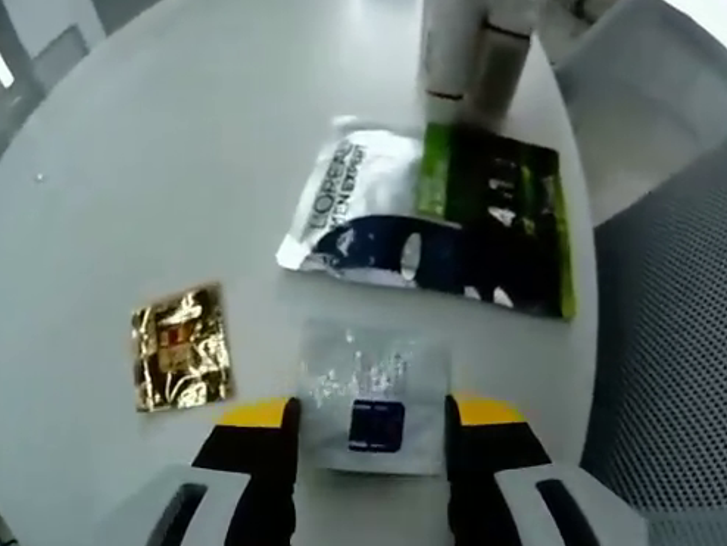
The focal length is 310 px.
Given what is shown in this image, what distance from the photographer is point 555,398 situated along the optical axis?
0.123m

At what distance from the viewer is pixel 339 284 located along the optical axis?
0.497 ft

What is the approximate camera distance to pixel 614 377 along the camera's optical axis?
12.7 cm

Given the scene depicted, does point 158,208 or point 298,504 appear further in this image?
point 158,208

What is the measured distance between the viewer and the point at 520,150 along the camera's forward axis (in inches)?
6.98

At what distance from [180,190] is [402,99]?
0.174 m

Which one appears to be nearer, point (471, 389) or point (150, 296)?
point (471, 389)

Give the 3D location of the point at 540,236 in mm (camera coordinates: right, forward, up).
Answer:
(100, 155, 20)

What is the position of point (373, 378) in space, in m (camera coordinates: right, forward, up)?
(0.004, 0.126, -0.044)

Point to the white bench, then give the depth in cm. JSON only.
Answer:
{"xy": [153, 124], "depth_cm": 22.3}

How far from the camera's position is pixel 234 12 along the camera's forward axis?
1.132 ft

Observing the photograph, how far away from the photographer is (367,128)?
0.193 m

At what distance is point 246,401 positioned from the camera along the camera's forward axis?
13.0 cm

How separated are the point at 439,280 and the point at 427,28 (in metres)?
0.140

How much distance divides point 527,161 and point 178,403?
0.250 metres

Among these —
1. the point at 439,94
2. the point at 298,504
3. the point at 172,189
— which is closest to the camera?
the point at 298,504

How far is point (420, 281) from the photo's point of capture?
148 millimetres

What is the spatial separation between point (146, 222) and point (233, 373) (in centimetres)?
12.6
